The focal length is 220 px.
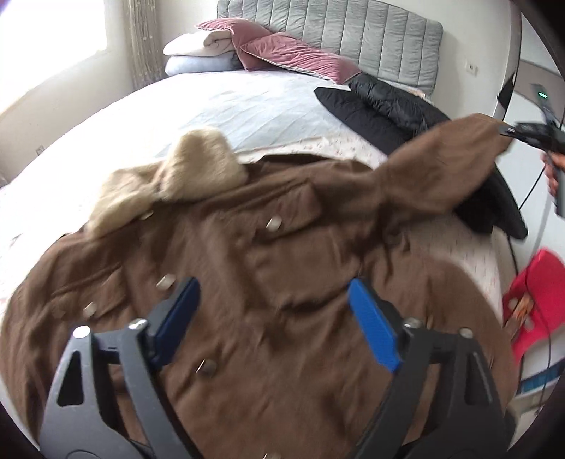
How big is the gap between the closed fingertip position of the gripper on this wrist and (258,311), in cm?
7.6

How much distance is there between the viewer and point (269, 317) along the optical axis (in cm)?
18.7

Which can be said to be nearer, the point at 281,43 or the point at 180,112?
the point at 180,112

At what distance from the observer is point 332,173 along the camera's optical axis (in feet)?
0.910

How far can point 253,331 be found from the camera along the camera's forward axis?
0.177m

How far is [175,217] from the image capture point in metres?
0.253

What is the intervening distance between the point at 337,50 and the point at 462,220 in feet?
4.653

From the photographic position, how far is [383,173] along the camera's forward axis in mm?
258

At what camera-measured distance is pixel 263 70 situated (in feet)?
3.314

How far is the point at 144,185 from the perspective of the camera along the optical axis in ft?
0.846

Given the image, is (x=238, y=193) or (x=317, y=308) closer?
(x=317, y=308)

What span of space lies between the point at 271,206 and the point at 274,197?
13 mm

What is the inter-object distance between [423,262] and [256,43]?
4.645 feet

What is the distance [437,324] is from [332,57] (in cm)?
127.4

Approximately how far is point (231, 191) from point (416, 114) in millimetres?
427

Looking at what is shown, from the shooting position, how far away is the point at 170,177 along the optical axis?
10.06 inches

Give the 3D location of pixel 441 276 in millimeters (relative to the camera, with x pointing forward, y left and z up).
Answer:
(196, -194, -60)

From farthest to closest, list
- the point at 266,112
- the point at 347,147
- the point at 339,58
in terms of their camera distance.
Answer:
the point at 339,58
the point at 266,112
the point at 347,147

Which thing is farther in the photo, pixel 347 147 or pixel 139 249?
pixel 347 147

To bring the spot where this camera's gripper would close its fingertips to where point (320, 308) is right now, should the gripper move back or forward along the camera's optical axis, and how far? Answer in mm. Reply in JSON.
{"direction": "forward", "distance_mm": 65}

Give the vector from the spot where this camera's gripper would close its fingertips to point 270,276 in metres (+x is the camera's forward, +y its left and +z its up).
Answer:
(0.086, 0.005, -0.017)

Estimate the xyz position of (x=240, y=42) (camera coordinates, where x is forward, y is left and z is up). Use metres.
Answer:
(0.962, 0.215, 1.120)

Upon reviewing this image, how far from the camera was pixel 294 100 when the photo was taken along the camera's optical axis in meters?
0.622

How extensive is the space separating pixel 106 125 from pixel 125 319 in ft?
2.737

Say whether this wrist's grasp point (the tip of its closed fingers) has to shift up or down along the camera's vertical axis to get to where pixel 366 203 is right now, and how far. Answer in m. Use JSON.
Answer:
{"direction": "up", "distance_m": 0.063}

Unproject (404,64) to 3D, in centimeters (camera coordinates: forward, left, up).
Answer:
(92.2, -83.5, 104.7)

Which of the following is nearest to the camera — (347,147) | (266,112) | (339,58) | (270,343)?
(270,343)
